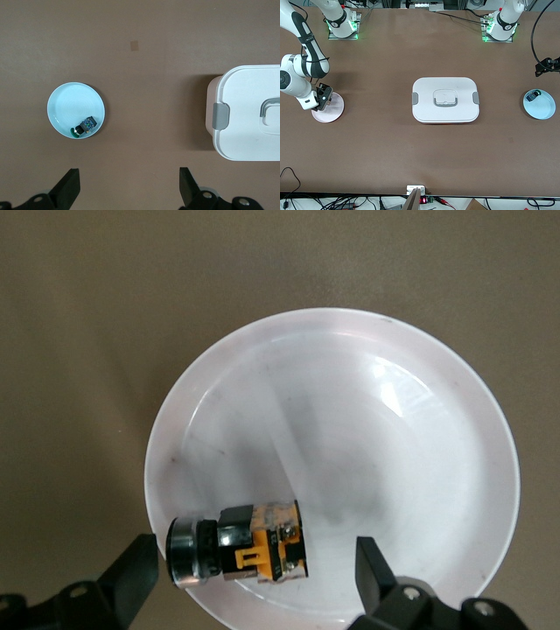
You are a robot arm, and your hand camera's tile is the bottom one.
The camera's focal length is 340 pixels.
Must the jaws be moved left so they line up with the pink plate located at [394, 438]? Format: JSON
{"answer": false}
